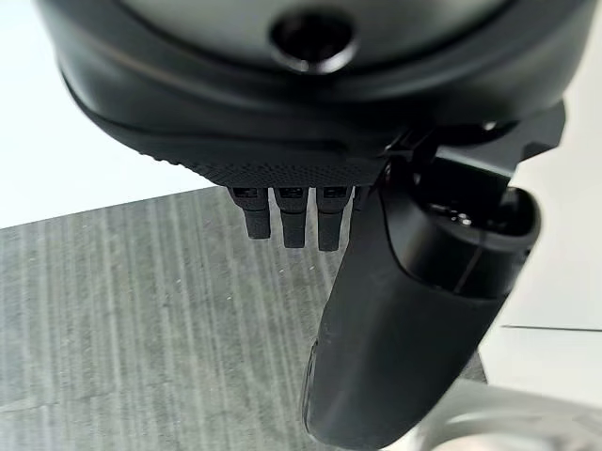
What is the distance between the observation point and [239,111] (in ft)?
0.164

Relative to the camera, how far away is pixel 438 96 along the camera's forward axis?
4.6 centimetres

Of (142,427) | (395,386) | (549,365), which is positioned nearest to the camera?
(395,386)

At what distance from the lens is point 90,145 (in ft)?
1.399

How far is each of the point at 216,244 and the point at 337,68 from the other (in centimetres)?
58.4

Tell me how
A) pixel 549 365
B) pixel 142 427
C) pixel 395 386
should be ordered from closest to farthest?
pixel 395 386, pixel 549 365, pixel 142 427

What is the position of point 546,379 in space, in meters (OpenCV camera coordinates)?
(0.309, 0.189, 0.373)

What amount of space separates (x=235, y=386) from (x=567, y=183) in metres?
0.589

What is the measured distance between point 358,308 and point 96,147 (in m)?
0.529

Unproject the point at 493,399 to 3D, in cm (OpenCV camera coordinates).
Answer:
(12.9, 11.7, 20.3)

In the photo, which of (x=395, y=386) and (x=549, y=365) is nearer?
(x=395, y=386)

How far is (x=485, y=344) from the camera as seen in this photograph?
506 mm

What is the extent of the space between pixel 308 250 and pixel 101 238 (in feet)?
1.468

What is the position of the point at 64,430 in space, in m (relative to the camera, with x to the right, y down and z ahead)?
(-0.485, 0.376, 0.536)

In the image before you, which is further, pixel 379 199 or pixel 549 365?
pixel 549 365

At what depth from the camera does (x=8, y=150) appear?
1.311ft

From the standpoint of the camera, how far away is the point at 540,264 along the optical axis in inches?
13.72

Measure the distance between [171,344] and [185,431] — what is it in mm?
161

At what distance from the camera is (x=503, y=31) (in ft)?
0.129

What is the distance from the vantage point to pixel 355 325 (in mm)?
67

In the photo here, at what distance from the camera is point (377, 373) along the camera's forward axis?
0.226 feet

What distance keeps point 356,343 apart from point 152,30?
71 mm

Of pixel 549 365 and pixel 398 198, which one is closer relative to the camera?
pixel 398 198
